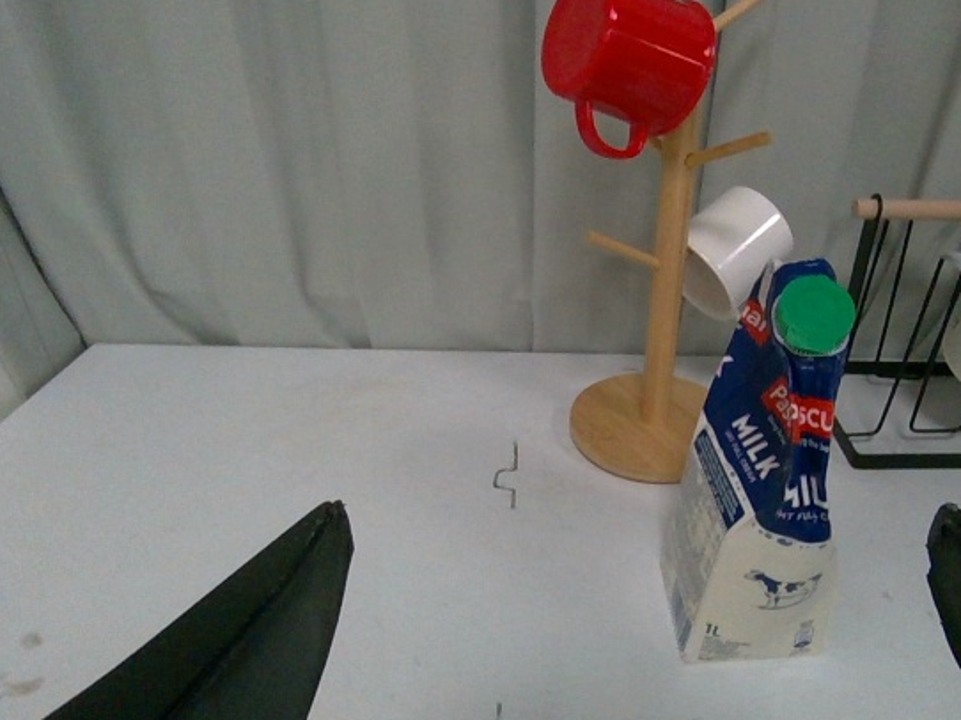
The side-to-side move that centers the gripper on the cup located at (626, 48) is 0.024 m right.
From the fingertips, the distance to the green cap comes to 0.205 m.
Ignoring sideways offset, the cup located at (626, 48) is ahead of the fingertips along the approach axis by 0.310 m.
Aligning the fingers with the cup located at (626, 48), as seen in the wrist camera, takes a vertical move of 0.028 m up.
